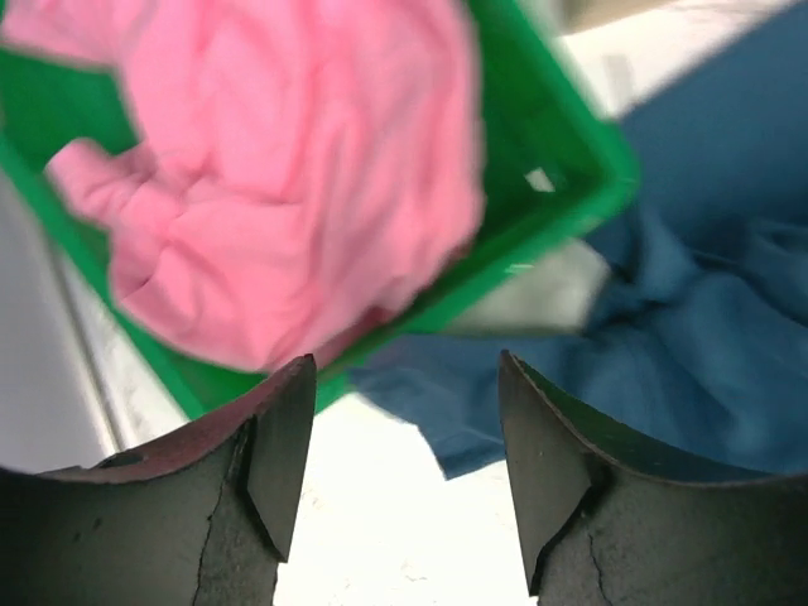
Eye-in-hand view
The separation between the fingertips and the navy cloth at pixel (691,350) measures 0.202 m.
